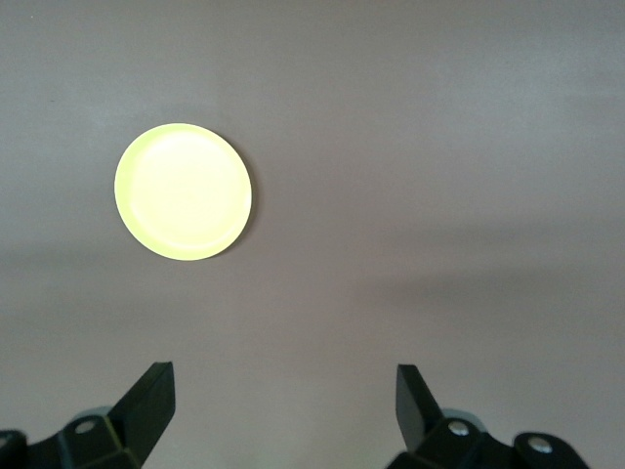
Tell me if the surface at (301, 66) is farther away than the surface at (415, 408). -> yes
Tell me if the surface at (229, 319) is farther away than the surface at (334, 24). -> yes
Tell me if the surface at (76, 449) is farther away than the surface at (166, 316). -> no
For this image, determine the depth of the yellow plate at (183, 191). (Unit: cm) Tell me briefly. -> About 52.5 cm.
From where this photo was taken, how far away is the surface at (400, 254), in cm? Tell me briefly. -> Somewhere near 54.6 cm.
